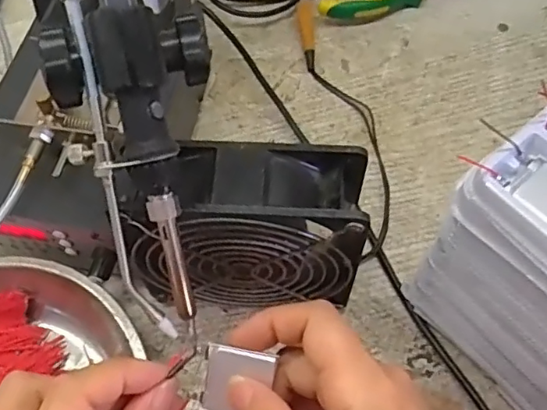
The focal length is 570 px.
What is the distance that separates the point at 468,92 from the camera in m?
0.43

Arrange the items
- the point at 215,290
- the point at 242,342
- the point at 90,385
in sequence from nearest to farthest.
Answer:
the point at 90,385 < the point at 242,342 < the point at 215,290

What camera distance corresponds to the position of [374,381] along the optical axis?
210 mm

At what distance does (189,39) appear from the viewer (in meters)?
0.24

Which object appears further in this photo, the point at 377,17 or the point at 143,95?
the point at 377,17

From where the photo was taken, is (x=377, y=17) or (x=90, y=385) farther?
(x=377, y=17)

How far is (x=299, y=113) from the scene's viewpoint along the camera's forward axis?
42.8cm

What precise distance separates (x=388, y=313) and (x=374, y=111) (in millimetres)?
157

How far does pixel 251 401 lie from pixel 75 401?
0.07m

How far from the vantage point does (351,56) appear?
45.1 centimetres

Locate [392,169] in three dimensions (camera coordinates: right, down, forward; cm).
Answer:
(8.4, -2.5, 40.3)

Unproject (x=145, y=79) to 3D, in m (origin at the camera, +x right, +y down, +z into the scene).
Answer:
(-0.049, -0.048, 0.214)

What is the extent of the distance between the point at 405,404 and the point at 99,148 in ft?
0.50

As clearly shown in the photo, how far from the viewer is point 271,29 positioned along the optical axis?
0.47m

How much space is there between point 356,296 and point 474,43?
23.8cm

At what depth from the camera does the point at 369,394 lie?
0.679ft

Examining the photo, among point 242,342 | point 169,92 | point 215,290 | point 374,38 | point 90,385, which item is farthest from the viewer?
point 374,38

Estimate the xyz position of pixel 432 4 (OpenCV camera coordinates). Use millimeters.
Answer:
(134, -169, 477)

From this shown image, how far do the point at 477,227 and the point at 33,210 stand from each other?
0.24 m

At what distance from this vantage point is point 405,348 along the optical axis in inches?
13.53

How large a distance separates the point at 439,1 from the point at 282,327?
359mm

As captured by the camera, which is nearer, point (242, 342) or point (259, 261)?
point (242, 342)

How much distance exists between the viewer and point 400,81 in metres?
0.44
